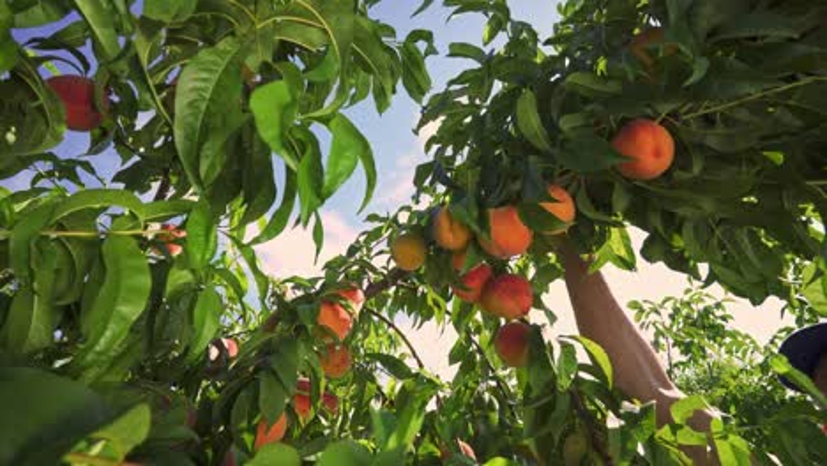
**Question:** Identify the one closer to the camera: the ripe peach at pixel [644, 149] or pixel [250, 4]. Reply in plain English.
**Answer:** Pixel [250, 4], I think.

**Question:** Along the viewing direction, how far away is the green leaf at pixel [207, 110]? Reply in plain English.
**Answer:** About 568 mm.

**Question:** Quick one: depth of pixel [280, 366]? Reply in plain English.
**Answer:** About 853 mm from the camera.

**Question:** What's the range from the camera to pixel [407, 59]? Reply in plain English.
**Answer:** Around 894 mm.

